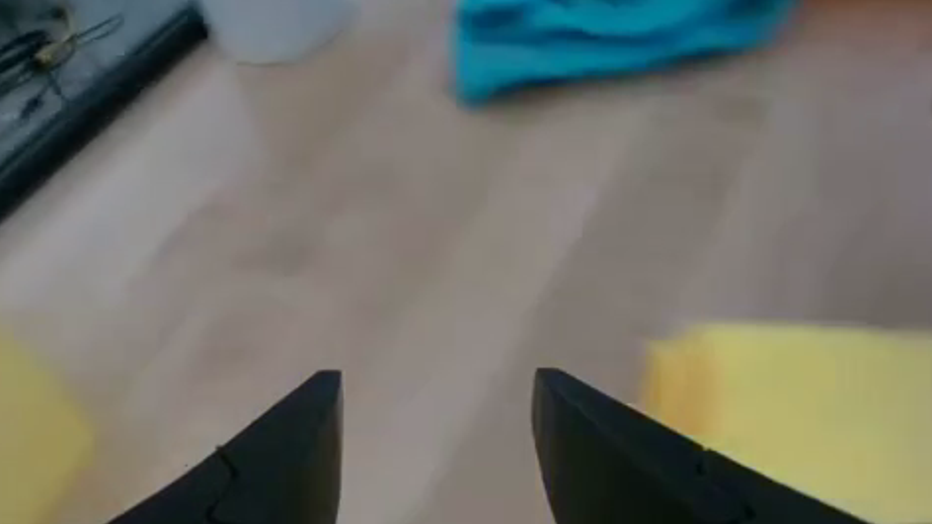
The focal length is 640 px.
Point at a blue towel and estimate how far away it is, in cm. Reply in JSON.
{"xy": [589, 0], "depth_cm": 34.8}
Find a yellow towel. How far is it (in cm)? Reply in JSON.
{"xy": [861, 414], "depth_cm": 20.3}
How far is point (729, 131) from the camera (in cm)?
28.8
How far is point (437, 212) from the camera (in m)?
0.30
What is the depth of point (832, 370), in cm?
21.2
